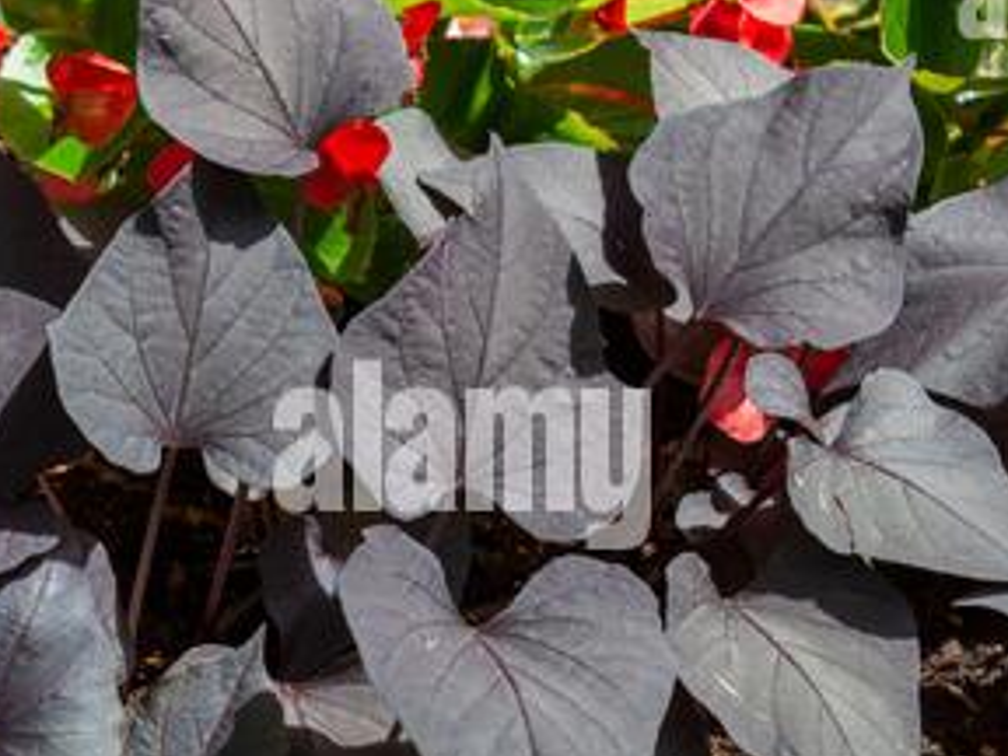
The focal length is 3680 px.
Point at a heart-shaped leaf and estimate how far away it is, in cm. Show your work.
Position in the image: (488, 358)
Edge pixels: (474, 505), (498, 152)
Apparent size = √((498 − 474)² + (505 − 152)²) = 354 px
Actual size ≈ 9.3 cm
Distance = focal length × actual size / apparent size = 3680 × 9.3 / 354 = 96.7 cm
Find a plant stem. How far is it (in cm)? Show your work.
Position in the image: (152, 540)
Edge pixels: (131, 645), (169, 449)
Apparent size = √((169 − 131)² + (645 − 449)²) = 200 px
Actual size ≈ 5.5 cm
Distance = focal length × actual size / apparent size = 3680 × 5.5 / 200 = 101.2 cm
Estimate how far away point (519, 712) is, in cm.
90.8
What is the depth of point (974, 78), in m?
1.152
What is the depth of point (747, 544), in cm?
104.7
